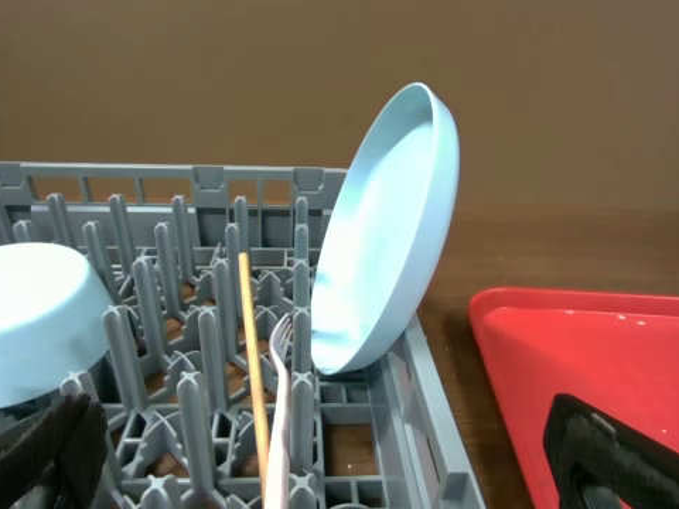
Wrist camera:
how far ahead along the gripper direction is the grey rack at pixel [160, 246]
23.6 centimetres.

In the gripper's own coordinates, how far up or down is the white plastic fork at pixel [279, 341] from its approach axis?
11.2 centimetres down.

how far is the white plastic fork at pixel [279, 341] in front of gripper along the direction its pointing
17.7 centimetres.

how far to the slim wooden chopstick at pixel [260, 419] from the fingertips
15.4 centimetres.

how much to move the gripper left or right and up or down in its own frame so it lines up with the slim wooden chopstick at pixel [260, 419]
3.3 centimetres left and 10.8 centimetres down.

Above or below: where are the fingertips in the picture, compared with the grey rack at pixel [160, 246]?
Below.

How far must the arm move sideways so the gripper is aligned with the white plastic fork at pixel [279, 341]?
3.1 centimetres left.

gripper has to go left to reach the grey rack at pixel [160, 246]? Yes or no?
Yes.

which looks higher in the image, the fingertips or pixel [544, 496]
The fingertips.

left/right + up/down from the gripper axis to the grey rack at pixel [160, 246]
12.2 centimetres left and 7.1 centimetres down.

